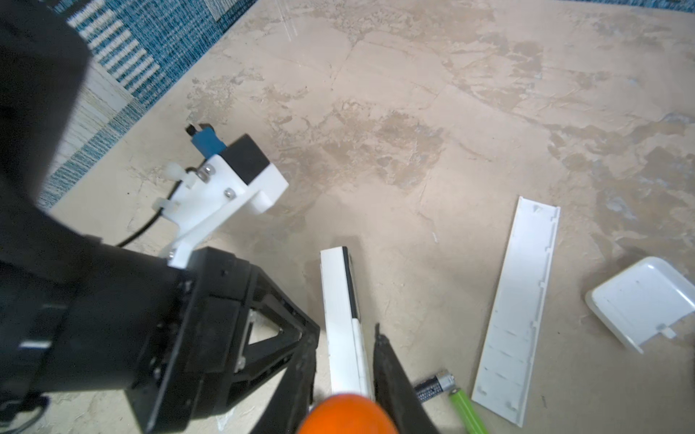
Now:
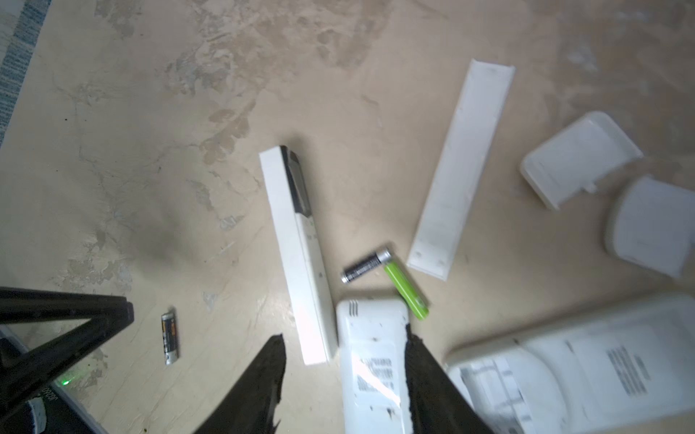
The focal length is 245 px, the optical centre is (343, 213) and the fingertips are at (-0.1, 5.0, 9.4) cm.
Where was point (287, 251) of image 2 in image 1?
[337, 361]
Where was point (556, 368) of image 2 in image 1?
out of view
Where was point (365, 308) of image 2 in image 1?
out of view
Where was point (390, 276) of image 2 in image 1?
[460, 408]
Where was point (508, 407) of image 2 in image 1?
out of view
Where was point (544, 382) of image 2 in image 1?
out of view
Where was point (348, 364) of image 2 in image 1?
out of view
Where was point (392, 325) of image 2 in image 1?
out of view
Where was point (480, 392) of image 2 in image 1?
out of view
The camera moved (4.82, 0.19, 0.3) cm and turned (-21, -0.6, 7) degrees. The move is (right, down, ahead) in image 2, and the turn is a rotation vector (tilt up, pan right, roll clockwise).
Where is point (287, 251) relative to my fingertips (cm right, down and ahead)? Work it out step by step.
In image 1: (337, 361)
Lens distortion: small
Without the rotation = (337, 361) rotated by (21, 0.6, -7) degrees = (351, 257)
Parallax in x = 351 - 287 = 64 px
Pixels from centre = 351 - 343 = 8 px
Depth = (focal length * move right - pixels from centre * move ahead) / parallax = (245 * 4.82 - 8 * 0.3) / 64 = (1180.9 - 2.4) / 64 = 1178.5 / 64 = 18.4 cm
Right of the camera ~ -4.2 cm
Down from the camera ~ 2.6 cm
Offset = (right, down, depth) - fingertips = (-4.2, 2.6, 18.4) - (-0.1, 5.0, 9.4) = (-4.1, -2.4, 9.0) cm
Is that point where the fingertips would close? no
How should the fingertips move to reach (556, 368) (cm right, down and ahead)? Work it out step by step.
In image 1: out of view, so can't triangulate
Estimated depth ~ 14.6 cm
Right of the camera ~ 12.7 cm
Down from the camera ~ 8.7 cm
Offset = (right, down, depth) - fingertips = (12.7, 8.7, 14.6) - (-0.1, 5.0, 9.4) = (12.8, 3.7, 5.2) cm
Is that point where the fingertips would close? no
